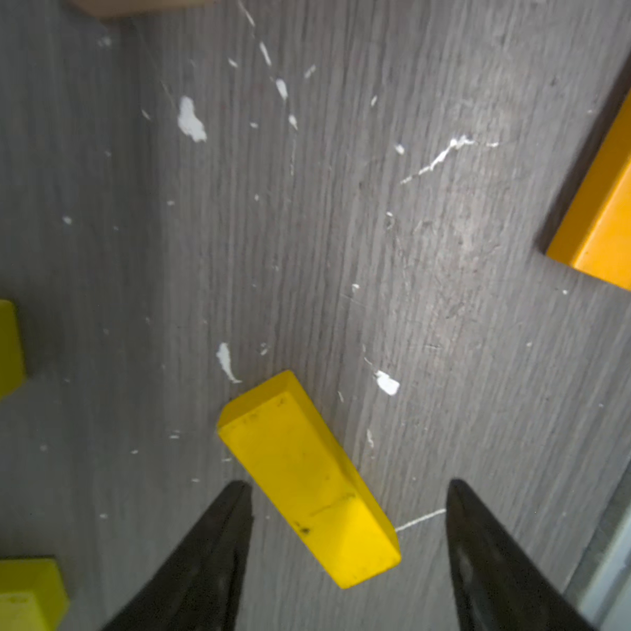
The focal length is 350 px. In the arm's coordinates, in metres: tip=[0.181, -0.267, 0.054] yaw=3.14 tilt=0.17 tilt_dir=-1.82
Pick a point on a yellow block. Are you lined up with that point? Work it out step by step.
Yellow block: at (306, 474)
Where the gripper would land: (335, 408)
Gap right in the picture ≈ -0.011 m
Gap up in the picture ≈ -0.016 m
Picture right, in the arm's axes = (cos(yaw), sin(yaw)) = (cos(3.14), sin(3.14)) = (-1.000, 0.002)
Picture up, in the arm's axes = (-sin(yaw), cos(yaw)) = (-0.002, -1.000)
Move = gap right × picture right + gap up × picture up = -0.011 × (-1.000, 0.002) + (-0.016) × (-0.002, -1.000) = (0.011, 0.016) m
New position = tip + move = (0.181, -0.267) + (0.011, 0.016) = (0.192, -0.251) m
Distance to move = √(0.011² + 0.016²) = 0.019 m
Lined up (within 0.02 m)? 0.019 < 0.02, so yes
